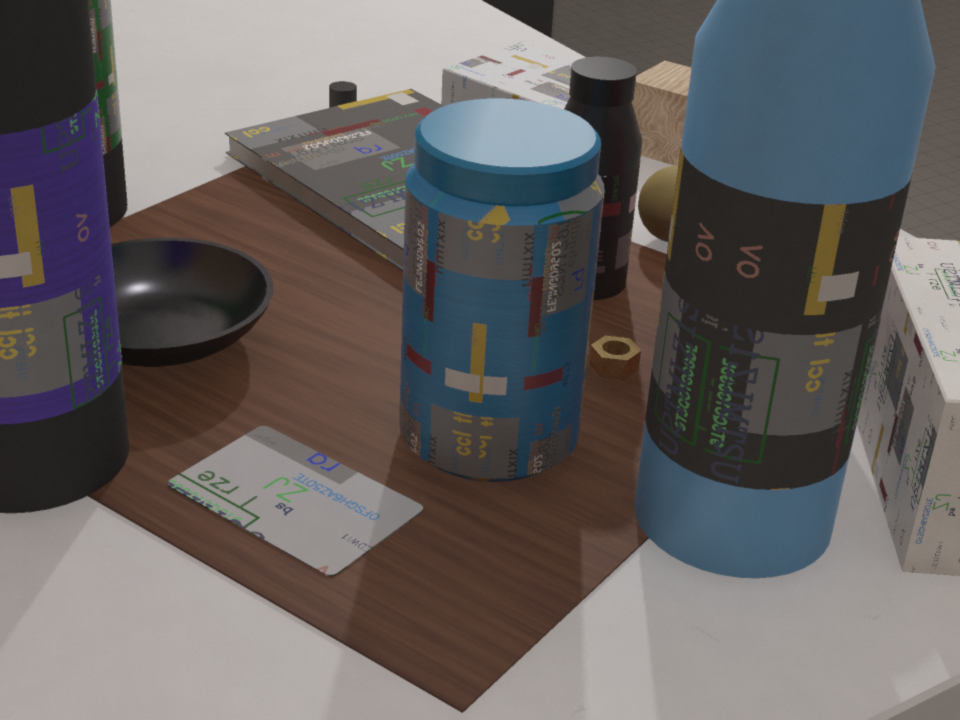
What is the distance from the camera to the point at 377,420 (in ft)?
1.99

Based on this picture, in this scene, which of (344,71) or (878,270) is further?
(344,71)

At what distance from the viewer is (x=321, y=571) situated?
521 millimetres

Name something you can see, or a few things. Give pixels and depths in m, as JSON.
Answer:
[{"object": "bowl", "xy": [184, 298], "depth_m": 0.676}, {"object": "jar", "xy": [498, 286], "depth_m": 0.521}]

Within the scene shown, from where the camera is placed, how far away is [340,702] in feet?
1.54

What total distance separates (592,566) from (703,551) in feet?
0.13

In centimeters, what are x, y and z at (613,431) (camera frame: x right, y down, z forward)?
(5.6, 3.0, 60.8)

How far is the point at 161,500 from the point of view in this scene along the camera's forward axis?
0.55 metres

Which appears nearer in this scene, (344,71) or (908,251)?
(908,251)

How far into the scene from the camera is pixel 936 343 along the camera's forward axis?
1.750ft

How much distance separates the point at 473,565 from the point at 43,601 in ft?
0.49

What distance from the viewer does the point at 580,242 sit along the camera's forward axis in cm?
52.6

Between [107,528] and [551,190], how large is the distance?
205mm

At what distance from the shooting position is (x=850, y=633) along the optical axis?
51.0cm

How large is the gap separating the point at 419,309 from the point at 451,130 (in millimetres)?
67

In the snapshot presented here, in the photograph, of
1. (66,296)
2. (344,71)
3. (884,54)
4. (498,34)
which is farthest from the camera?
(498,34)

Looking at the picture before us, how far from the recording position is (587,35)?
12.045 feet

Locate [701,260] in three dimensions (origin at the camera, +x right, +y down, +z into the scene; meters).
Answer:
(0.073, -0.033, 0.481)
